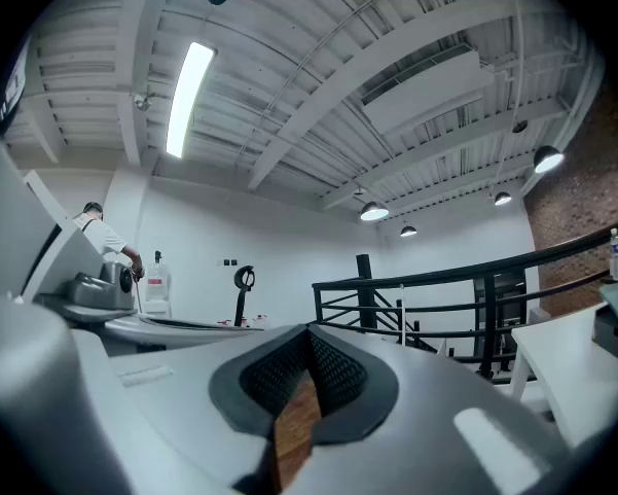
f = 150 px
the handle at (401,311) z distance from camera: 0.9 m
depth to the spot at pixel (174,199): 1.9 m
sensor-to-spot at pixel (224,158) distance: 2.2 m
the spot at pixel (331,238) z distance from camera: 3.9 m
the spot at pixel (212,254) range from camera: 2.2 m
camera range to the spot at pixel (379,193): 3.9 m
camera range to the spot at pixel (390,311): 1.0 m
